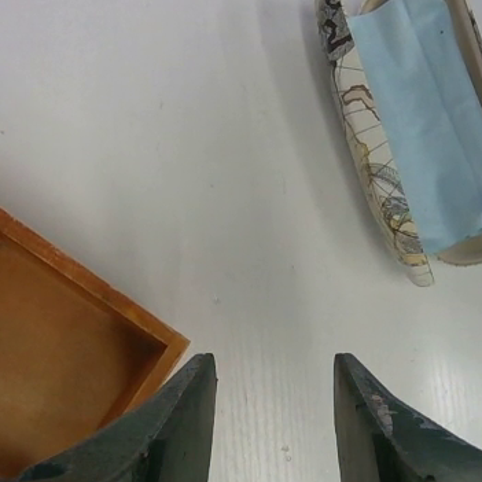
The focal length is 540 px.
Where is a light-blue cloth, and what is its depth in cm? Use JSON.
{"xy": [453, 173], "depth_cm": 28.8}
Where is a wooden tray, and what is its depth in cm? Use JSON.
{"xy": [11, 352], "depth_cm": 22.9}
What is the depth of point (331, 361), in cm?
28.2
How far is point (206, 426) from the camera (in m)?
0.129
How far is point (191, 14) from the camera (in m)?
0.272
